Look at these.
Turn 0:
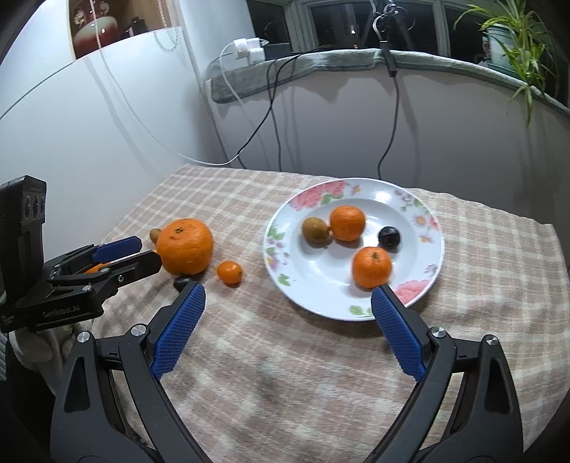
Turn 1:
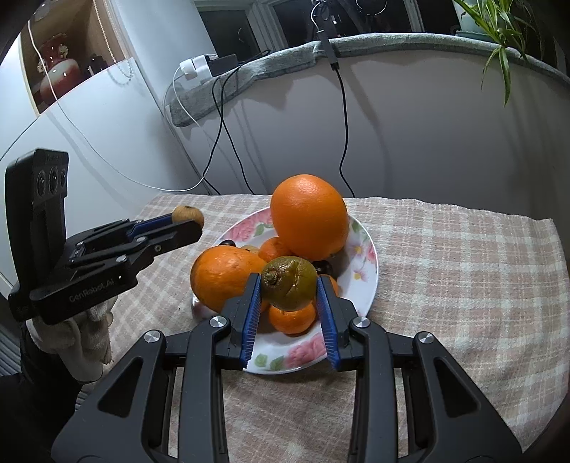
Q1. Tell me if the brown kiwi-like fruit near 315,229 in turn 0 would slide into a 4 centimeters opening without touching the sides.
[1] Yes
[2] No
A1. [1]

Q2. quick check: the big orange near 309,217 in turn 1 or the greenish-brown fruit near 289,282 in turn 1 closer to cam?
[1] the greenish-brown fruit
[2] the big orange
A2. [1]

